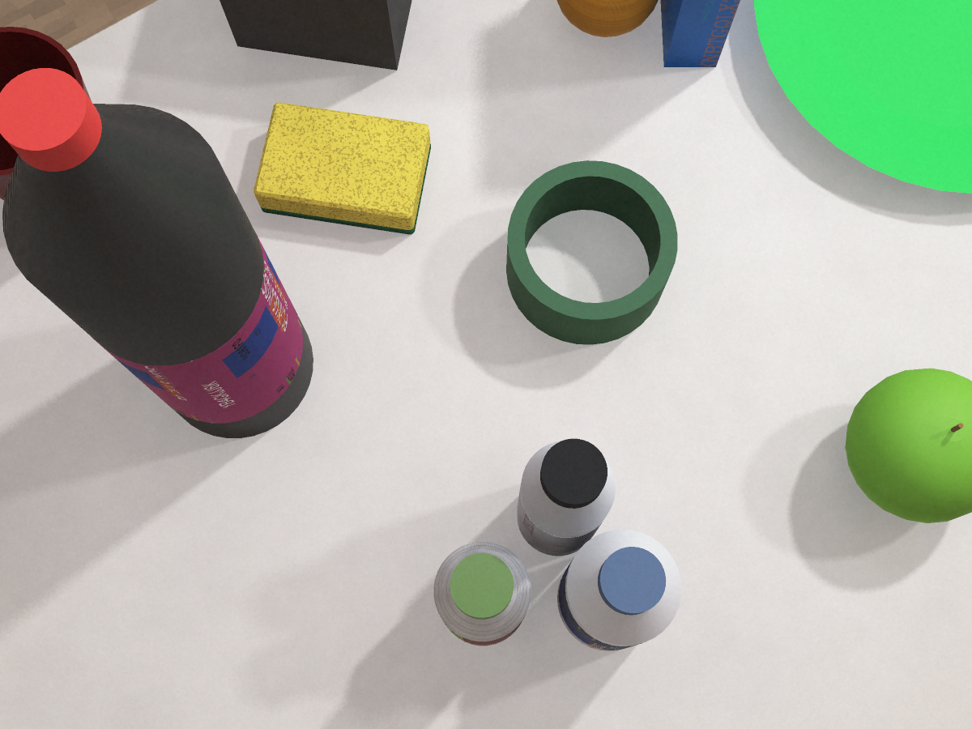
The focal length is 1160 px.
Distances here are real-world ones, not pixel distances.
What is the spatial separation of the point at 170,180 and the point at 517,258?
0.838 feet

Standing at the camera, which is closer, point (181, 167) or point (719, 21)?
point (181, 167)

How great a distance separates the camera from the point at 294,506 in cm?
65.7

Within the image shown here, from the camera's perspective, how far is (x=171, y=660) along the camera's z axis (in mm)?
634

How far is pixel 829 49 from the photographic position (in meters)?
0.727

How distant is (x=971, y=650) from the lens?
0.634m

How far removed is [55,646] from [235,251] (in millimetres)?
290

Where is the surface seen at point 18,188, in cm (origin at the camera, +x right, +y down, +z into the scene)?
(-16.8, -6.3, 41.8)

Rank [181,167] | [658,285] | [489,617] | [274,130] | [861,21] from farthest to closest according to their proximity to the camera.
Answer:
[861,21], [274,130], [658,285], [489,617], [181,167]

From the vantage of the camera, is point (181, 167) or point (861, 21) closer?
point (181, 167)

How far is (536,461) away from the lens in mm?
556

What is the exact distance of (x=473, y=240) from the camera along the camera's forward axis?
27.56 inches

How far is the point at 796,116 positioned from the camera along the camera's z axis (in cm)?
72.2

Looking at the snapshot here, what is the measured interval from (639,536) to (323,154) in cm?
29.5

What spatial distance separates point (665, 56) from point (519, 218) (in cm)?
16.1

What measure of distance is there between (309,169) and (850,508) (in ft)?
1.206

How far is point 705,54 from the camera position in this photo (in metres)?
0.716

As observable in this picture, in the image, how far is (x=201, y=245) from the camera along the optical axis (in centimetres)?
44.5

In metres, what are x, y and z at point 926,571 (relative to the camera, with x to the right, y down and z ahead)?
(0.245, 0.115, 0.646)

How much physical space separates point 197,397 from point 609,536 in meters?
0.214

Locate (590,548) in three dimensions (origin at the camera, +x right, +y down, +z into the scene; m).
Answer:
(0.051, 0.089, 0.562)

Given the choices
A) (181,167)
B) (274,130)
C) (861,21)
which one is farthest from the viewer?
(861,21)
